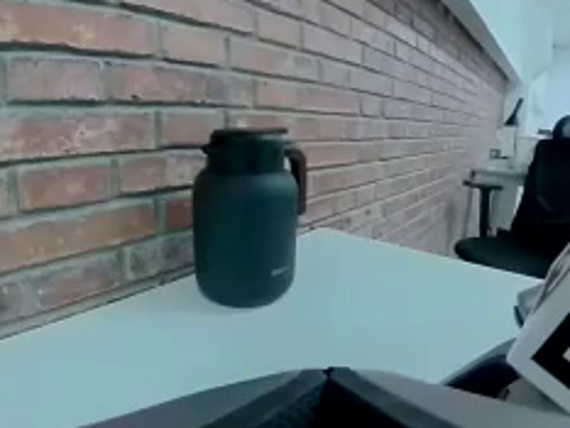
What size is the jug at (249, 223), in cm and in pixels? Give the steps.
Actual span ≈ 21.2 cm
Endpoints: (249, 130), (249, 306)
Apparent span = 306 - 130 = 176 px
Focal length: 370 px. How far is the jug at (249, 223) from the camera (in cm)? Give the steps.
Depth = focal length · actual span / apparent span = 370 · 21.2 / 176 = 44.6 cm
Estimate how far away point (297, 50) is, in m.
0.638
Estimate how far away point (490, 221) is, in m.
1.883
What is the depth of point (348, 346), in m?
0.382
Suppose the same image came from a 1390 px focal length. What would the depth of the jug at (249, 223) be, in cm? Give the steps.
Depth = focal length · actual span / apparent span = 1390 · 21.2 / 176 = 167.4 cm
